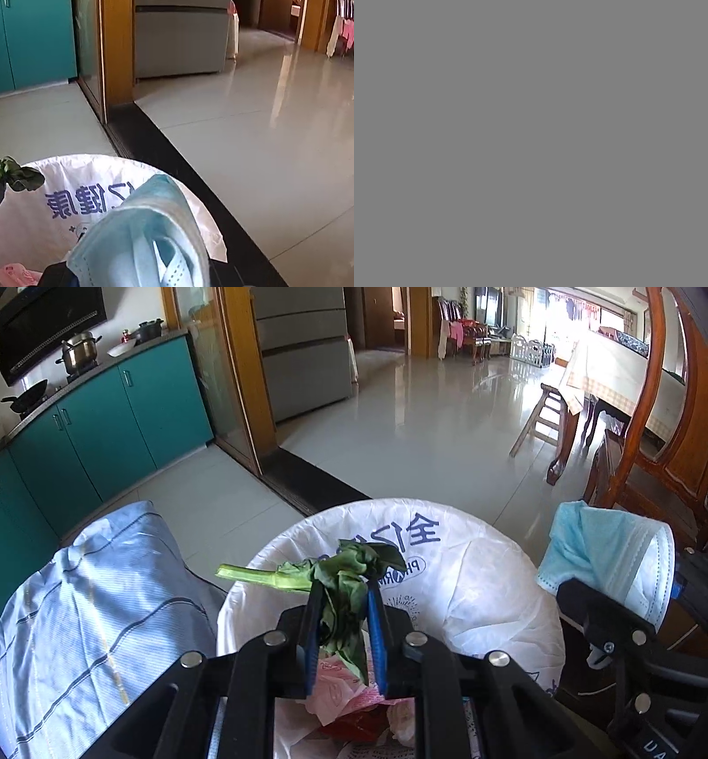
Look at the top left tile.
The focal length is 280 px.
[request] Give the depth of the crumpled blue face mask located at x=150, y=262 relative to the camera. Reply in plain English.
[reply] The distance between the lens and the crumpled blue face mask located at x=150, y=262 is 3.7 inches.
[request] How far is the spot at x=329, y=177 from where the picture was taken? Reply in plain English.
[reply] By my estimate, the spot at x=329, y=177 is 45.7 inches from the camera.
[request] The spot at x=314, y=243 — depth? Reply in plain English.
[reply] From the lens, the spot at x=314, y=243 is about 33.2 inches away.
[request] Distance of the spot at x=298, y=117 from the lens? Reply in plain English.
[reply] In camera coordinates, the spot at x=298, y=117 has a depth of 65.1 inches.
